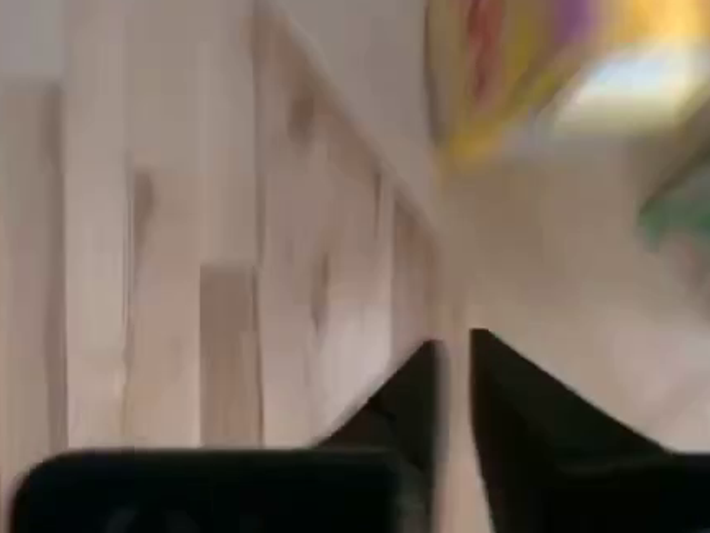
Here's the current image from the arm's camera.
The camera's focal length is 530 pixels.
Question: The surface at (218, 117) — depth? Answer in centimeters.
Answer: 37.8 centimeters

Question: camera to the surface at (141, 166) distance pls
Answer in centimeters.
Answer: 38.0 centimeters

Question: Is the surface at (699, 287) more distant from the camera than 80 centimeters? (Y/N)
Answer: N

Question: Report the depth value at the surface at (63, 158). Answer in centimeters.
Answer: 38.0 centimeters

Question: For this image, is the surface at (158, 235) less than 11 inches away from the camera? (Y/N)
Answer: N

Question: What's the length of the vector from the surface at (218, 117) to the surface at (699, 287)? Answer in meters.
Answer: 0.371 meters

